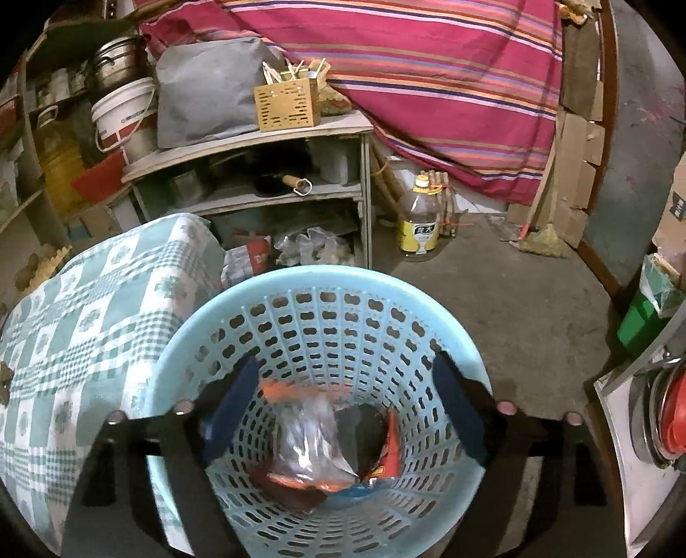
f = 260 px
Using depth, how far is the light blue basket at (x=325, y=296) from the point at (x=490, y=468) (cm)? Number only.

21.7

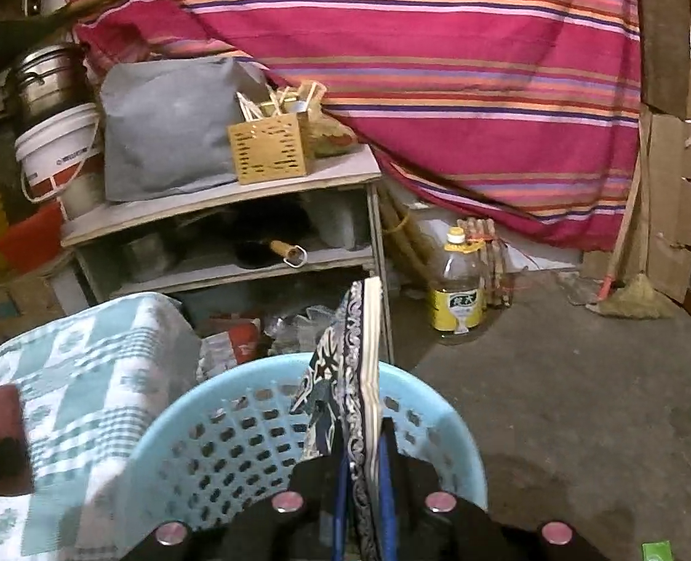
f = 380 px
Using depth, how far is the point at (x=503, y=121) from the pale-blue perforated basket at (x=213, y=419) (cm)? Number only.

107.5

